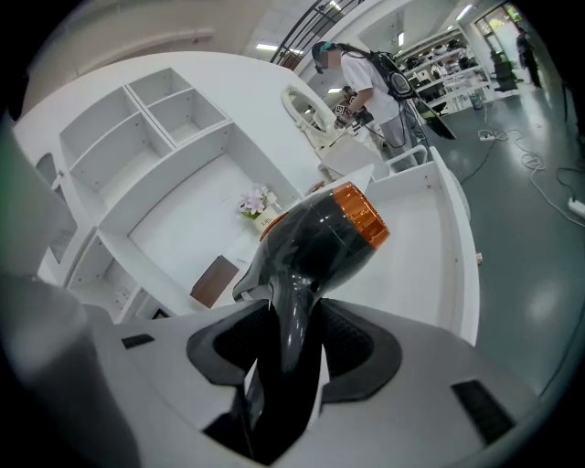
Camera-to-hair dryer at [315, 237] range, in centimeters? Round it. Return JSON.
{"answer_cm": 10}
Could you check which is nearer to the camera, point [214, 156] or point [183, 243]? Return JSON.
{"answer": "point [183, 243]"}
Would you say point [308, 184] or point [252, 228] is farther from the camera? Return JSON.
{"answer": "point [308, 184]"}
What's the depth of point [394, 178] in this frame, in centimeters? Round it. Return JSON.
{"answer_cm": 34}
